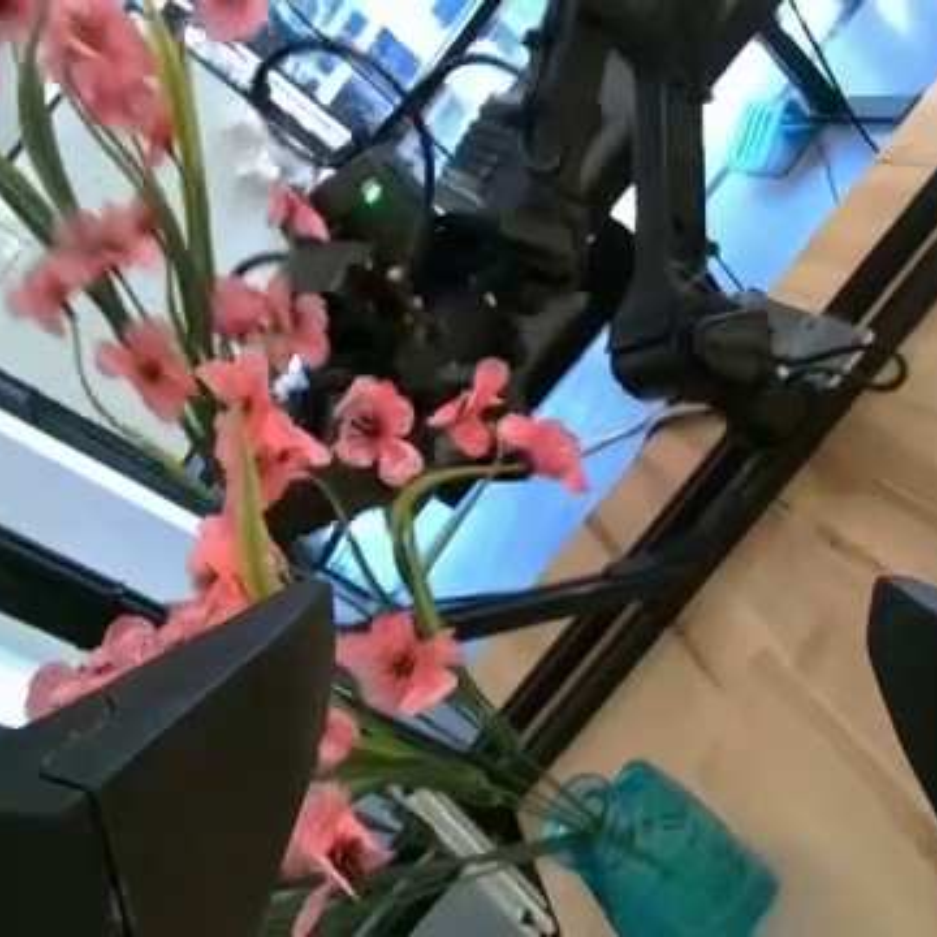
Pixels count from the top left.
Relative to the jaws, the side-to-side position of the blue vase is 2.3 inches to the right.
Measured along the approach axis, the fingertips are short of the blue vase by 8.5 inches.
